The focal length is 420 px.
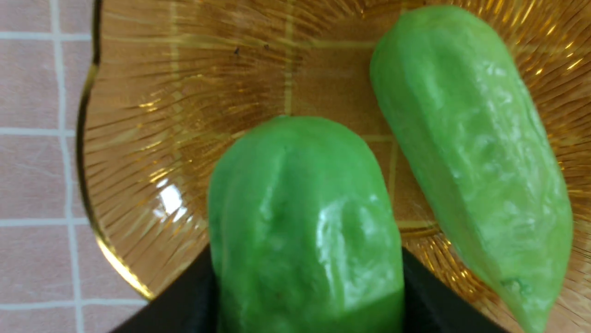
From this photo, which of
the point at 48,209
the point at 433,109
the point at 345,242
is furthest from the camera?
the point at 48,209

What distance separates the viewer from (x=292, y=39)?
0.16 metres

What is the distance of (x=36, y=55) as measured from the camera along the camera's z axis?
0.17m

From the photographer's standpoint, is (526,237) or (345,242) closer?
(345,242)

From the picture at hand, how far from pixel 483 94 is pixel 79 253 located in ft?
0.57

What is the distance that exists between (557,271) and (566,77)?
79mm

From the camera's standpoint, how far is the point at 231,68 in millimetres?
161

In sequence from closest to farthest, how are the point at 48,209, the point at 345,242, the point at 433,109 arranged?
the point at 345,242 < the point at 433,109 < the point at 48,209

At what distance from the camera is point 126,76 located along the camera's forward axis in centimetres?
15.1

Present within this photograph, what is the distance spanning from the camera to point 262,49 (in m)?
0.16

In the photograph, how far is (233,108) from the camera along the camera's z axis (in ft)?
0.55

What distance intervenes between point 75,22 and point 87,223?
3.28 inches

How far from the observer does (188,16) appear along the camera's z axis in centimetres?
15.0

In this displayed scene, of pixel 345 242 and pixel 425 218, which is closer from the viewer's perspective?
pixel 345 242

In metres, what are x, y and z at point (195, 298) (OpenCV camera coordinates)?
(-0.021, 0.026, 0.085)

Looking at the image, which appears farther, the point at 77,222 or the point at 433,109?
the point at 77,222

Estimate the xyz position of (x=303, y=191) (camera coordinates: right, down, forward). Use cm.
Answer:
(0.1, 0.4, 8.5)

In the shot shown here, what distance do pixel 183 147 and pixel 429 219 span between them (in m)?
0.11

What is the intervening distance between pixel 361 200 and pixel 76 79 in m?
0.14

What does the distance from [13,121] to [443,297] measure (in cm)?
17.7

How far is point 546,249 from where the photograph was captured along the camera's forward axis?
5.66 inches

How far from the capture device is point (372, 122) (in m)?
0.17

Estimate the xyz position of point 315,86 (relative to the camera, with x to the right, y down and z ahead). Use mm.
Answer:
(7, -34, 167)
